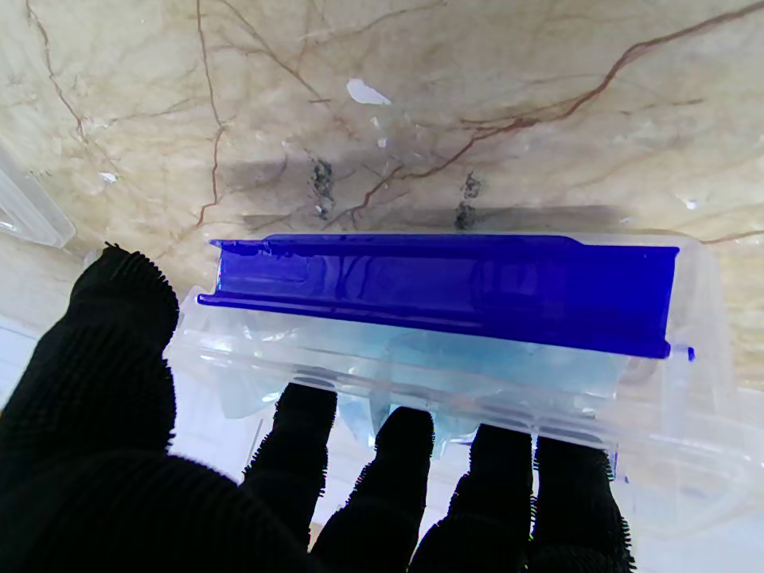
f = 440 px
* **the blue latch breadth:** 2.8 centimetres
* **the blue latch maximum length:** 14.1 centimetres
